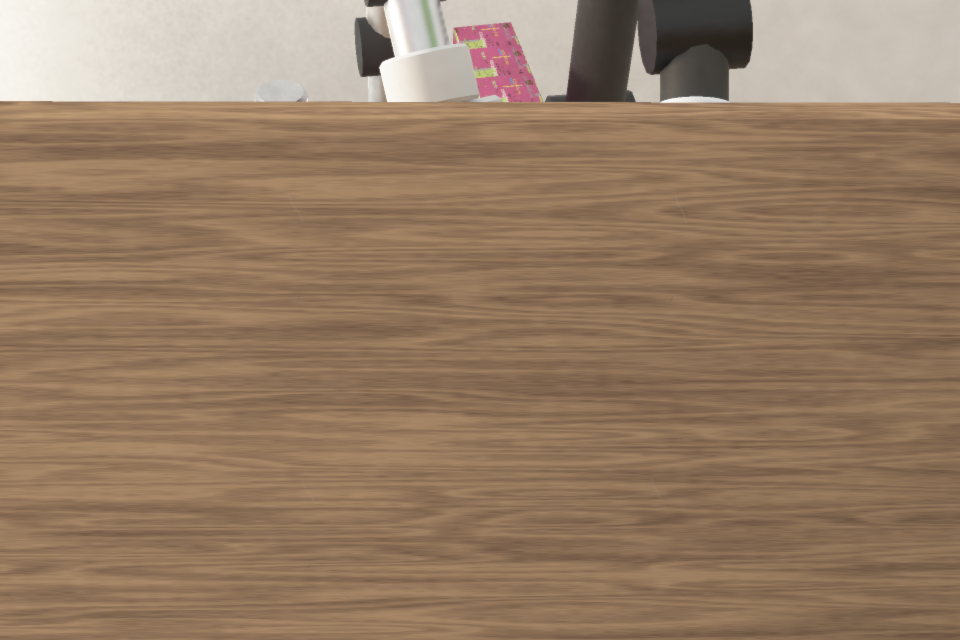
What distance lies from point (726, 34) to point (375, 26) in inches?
17.05

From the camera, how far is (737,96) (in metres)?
2.751

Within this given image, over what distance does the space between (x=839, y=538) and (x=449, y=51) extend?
0.482 metres

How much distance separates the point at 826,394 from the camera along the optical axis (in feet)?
5.482

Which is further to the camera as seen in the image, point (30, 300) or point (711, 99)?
point (711, 99)

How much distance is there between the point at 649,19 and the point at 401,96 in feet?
0.865

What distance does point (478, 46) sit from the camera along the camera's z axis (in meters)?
2.230

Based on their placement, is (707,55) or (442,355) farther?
(707,55)

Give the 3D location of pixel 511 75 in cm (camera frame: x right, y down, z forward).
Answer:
(3.0, -23.2, 219.1)

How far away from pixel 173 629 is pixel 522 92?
64.4cm

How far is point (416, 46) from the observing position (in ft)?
5.946

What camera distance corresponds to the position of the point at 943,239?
158.5 cm

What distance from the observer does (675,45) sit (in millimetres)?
1937

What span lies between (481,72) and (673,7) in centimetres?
30.6

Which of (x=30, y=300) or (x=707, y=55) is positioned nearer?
(x=30, y=300)

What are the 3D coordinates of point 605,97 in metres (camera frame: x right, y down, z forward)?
(0.121, -0.215, 2.228)

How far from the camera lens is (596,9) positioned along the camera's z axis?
2.137 m

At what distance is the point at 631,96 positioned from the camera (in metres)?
2.291

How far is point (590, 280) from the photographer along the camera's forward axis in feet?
5.251

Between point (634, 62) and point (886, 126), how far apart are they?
120.9 cm

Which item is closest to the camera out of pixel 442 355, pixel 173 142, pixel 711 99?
pixel 173 142

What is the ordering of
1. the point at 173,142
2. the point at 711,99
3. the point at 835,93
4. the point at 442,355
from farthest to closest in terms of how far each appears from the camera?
the point at 835,93 > the point at 711,99 > the point at 442,355 > the point at 173,142

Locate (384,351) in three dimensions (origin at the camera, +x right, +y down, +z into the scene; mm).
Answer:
(-68, 22, 1637)
